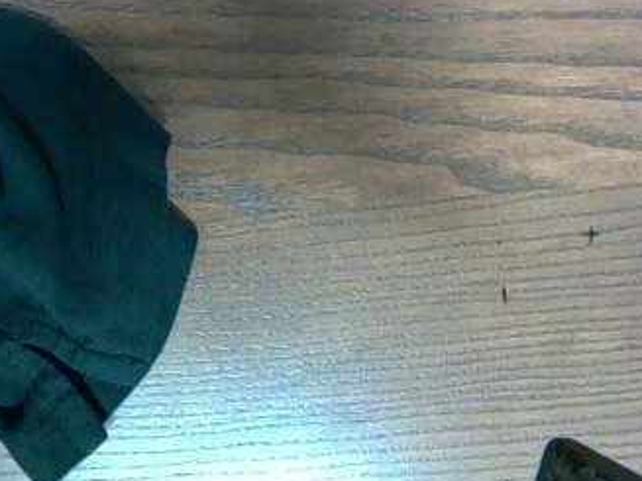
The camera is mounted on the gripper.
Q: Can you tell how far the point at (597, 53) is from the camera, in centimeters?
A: 24.8 centimeters
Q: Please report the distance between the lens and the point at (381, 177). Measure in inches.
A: 9.1 inches
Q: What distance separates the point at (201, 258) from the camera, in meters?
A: 0.219 meters
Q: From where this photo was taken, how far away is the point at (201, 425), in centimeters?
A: 21.7 centimeters
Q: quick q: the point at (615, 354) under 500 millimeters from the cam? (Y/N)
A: Y
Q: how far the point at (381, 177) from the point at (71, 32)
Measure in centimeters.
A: 12.0 centimeters
